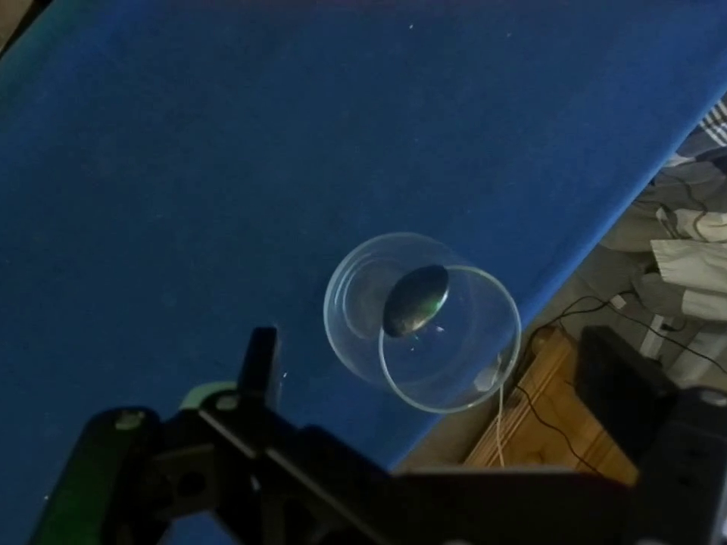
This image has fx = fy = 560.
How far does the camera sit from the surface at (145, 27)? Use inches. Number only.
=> 11.0
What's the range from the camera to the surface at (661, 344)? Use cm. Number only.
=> 147.6
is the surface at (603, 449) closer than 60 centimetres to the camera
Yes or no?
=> No
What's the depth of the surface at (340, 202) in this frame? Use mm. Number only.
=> 334
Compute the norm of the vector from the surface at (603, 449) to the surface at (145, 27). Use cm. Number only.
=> 136.0
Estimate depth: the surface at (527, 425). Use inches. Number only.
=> 59.8
